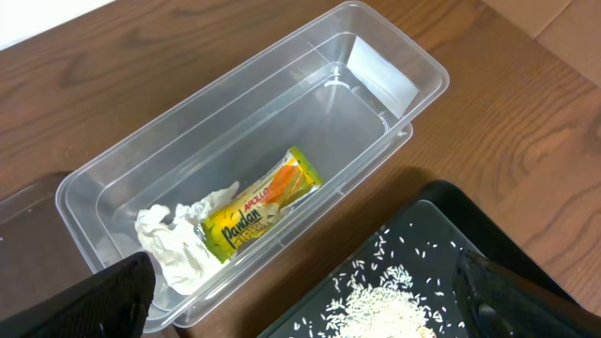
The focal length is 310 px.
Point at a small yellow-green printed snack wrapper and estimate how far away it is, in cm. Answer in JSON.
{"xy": [247, 217], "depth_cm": 30.1}
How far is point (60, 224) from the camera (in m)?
0.307
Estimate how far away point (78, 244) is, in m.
0.206
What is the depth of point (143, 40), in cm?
40.6
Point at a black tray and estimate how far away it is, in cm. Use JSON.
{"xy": [441, 222], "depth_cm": 32.4}
